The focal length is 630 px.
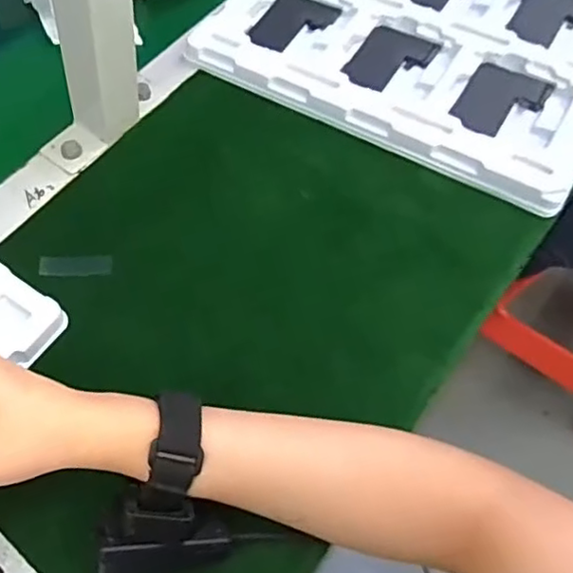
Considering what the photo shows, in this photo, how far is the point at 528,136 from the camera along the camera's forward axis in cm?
53.3

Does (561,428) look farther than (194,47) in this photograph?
Yes

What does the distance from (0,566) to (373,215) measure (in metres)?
0.34

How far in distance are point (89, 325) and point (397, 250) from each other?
8.76 inches

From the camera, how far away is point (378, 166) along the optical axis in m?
0.52

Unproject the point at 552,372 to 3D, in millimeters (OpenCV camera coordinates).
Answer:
(417, 143, 1188)

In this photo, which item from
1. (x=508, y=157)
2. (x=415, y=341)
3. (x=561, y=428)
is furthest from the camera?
(x=561, y=428)

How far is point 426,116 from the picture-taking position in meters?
0.53

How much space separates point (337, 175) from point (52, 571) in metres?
0.34

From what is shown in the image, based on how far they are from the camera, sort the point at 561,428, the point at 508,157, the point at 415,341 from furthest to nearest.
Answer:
the point at 561,428
the point at 508,157
the point at 415,341

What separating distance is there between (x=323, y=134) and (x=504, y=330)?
29.36 inches

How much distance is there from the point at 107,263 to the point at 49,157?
0.372 feet

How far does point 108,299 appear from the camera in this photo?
16.35 inches

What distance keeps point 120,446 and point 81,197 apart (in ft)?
0.73

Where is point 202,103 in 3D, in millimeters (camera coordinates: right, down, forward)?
(-75, -155, 532)

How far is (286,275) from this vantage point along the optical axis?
44.6 cm

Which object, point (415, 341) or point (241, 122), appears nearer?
point (415, 341)

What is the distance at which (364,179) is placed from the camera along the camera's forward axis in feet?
1.67

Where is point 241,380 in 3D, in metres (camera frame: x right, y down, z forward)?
(-0.032, 0.059, 0.400)

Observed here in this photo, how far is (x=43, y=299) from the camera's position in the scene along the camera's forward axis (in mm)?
394

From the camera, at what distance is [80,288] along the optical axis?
0.41 metres

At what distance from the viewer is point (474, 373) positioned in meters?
1.27
